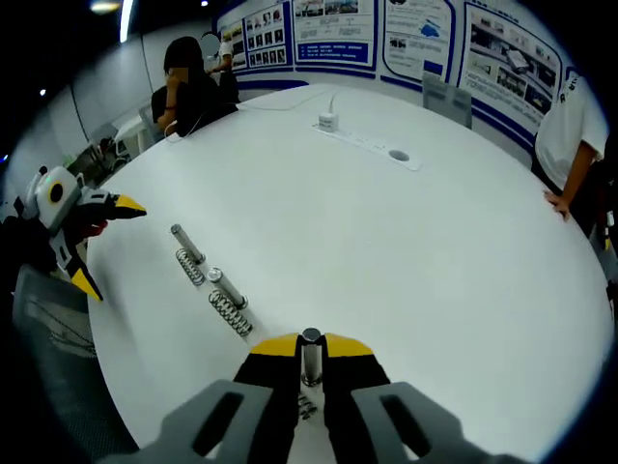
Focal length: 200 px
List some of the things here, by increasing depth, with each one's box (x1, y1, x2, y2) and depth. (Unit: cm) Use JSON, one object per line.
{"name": "metal coil spring", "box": [297, 392, 318, 420], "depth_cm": 12.0}
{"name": "metal coil spring", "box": [209, 290, 253, 336], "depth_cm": 17.0}
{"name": "metal coil spring", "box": [176, 248, 206, 286], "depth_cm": 20.1}
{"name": "white power strip", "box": [312, 124, 423, 171], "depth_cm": 32.8}
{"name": "white power adapter", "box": [319, 93, 339, 132], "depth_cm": 37.7}
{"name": "gray chair", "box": [422, 72, 472, 129], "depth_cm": 79.3}

